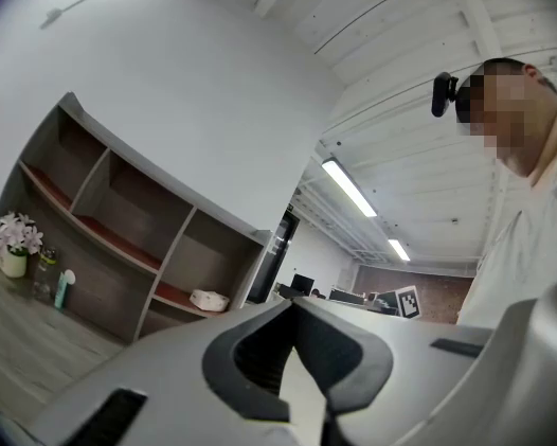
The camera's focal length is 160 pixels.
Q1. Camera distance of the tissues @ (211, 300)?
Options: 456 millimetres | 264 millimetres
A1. 456 millimetres

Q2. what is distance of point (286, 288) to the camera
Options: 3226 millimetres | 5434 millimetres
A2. 3226 millimetres

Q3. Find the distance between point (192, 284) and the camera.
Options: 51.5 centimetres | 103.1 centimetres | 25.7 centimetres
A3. 51.5 centimetres

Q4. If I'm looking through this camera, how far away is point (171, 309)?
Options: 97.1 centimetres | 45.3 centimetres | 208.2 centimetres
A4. 45.3 centimetres

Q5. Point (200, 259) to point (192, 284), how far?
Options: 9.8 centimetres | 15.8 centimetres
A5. 9.8 centimetres

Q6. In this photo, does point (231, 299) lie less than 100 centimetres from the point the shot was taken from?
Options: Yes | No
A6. Yes

